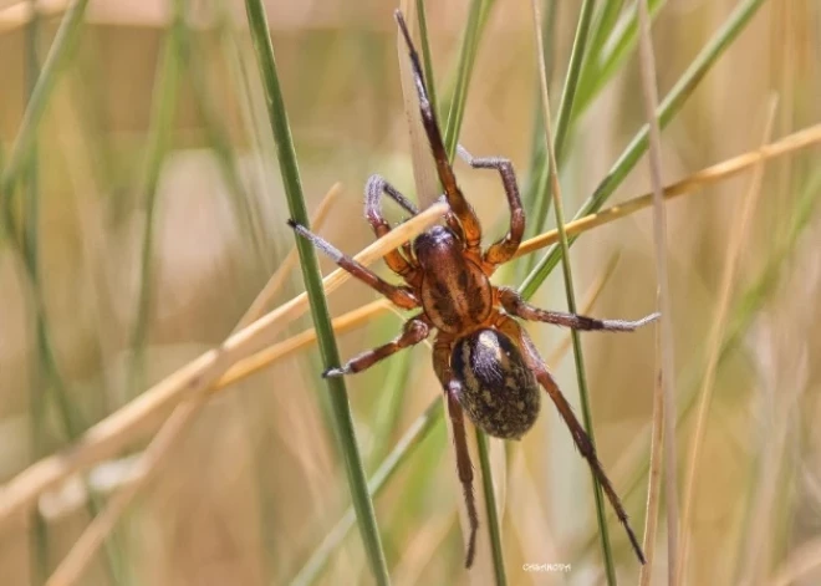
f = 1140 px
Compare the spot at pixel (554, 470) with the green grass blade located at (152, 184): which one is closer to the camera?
green grass blade located at (152, 184)
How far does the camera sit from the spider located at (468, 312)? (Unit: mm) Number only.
73
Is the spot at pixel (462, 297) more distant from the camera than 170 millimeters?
no
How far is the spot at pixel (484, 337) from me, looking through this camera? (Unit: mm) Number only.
72
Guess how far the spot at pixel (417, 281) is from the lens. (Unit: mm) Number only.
73
